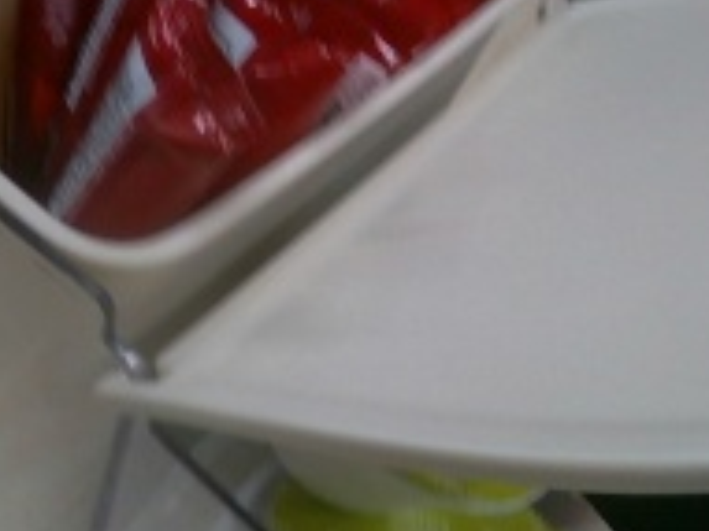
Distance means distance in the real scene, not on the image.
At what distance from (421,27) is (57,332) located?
0.094 metres

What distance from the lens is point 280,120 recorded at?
0.395ft

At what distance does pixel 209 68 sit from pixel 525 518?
3.66 inches

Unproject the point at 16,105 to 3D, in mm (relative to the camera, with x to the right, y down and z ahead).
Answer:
(-64, -30, 144)

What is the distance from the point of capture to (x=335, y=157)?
12.5cm

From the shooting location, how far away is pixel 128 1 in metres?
0.124

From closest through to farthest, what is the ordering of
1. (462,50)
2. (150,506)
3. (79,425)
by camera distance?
(79,425) → (150,506) → (462,50)

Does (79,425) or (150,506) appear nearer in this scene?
(79,425)

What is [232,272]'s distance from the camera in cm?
10.6

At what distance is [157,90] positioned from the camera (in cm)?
10.6

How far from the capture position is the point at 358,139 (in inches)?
4.90

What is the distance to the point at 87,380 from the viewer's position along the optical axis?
0.104 metres

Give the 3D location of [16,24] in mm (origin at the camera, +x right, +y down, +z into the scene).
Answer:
(-59, -43, 134)

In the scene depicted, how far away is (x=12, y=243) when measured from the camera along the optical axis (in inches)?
3.75

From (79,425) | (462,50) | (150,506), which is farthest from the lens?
(462,50)

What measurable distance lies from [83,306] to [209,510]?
6.3 centimetres

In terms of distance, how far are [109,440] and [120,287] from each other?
27 millimetres

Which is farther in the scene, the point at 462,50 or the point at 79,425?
the point at 462,50

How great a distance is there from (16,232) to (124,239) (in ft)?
0.071

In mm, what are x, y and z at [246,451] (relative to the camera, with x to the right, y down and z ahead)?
(-19, 32, 138)

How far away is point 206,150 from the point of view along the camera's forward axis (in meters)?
0.104

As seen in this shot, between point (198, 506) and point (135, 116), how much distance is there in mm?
73
